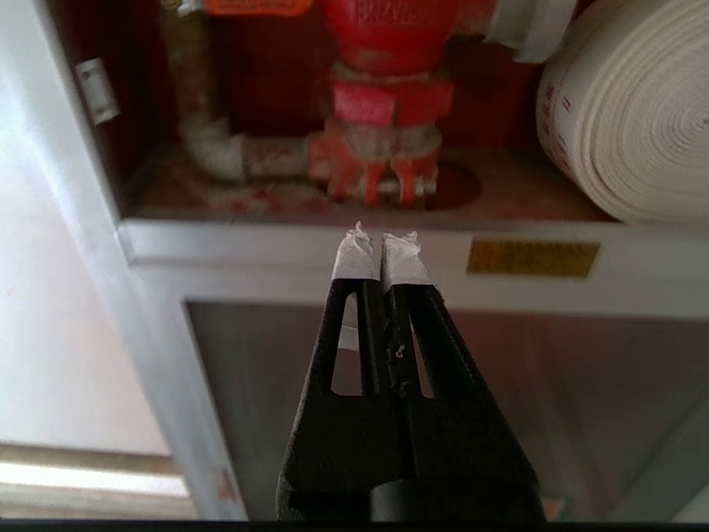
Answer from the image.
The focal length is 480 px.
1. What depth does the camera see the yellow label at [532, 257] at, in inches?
14.4 in.
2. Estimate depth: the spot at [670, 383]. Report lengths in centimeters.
44.8 cm.
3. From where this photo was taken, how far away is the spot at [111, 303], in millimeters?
422 mm.
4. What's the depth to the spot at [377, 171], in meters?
0.371 m.
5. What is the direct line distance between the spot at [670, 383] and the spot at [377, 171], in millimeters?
335 mm.
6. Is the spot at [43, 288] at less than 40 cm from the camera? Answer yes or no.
No.
